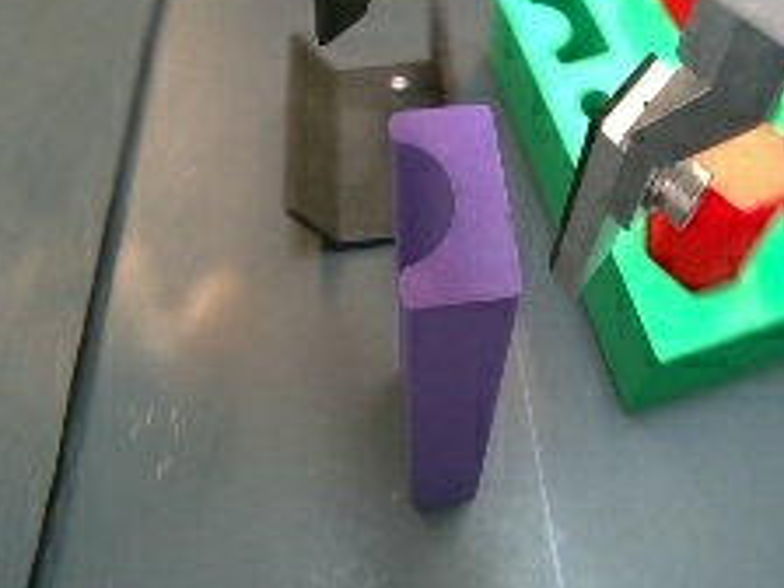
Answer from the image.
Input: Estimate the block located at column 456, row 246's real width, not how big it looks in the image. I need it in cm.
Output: 3.4
